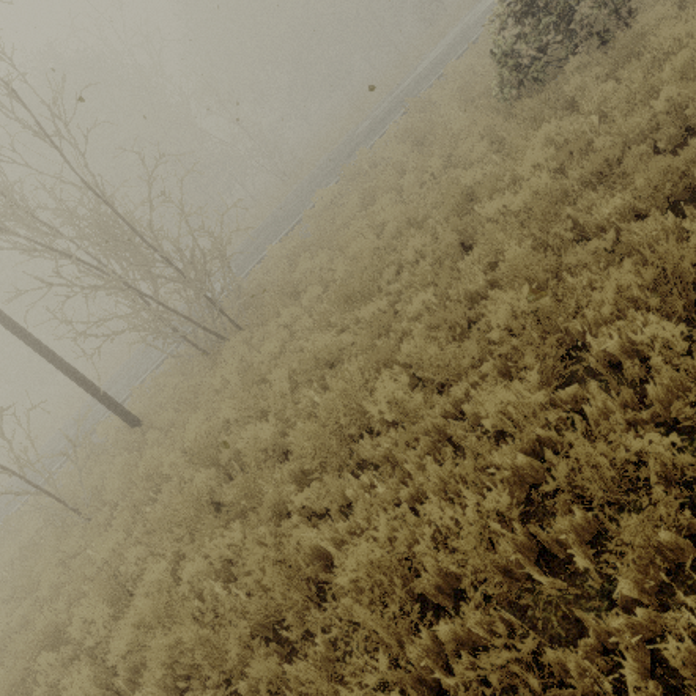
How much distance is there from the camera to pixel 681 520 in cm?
310

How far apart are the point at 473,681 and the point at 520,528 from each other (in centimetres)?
103

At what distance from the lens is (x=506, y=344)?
17.5ft

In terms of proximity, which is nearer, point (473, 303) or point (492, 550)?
point (492, 550)

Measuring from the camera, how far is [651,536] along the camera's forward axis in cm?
315

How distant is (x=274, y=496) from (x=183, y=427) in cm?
521

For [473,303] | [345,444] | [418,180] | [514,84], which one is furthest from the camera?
[418,180]

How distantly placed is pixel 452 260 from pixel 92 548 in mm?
8246

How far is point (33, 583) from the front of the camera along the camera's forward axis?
31.3 ft

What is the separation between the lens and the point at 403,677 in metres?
3.57

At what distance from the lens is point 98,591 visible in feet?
23.7

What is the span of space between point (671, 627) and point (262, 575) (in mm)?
3119

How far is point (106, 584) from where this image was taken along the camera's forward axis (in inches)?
285

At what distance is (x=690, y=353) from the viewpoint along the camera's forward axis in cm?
428

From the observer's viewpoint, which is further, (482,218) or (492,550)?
(482,218)

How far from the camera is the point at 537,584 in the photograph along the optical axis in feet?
12.3

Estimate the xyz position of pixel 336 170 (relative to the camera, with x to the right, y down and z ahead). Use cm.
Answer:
(-55, -710, 1995)

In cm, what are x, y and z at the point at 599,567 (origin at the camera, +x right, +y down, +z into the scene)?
(165, 146, 358)

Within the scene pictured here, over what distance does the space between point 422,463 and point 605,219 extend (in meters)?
3.36

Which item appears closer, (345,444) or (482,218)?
(345,444)

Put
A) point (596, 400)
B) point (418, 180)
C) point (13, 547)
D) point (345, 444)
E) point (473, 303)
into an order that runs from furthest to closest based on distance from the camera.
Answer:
1. point (13, 547)
2. point (418, 180)
3. point (473, 303)
4. point (345, 444)
5. point (596, 400)
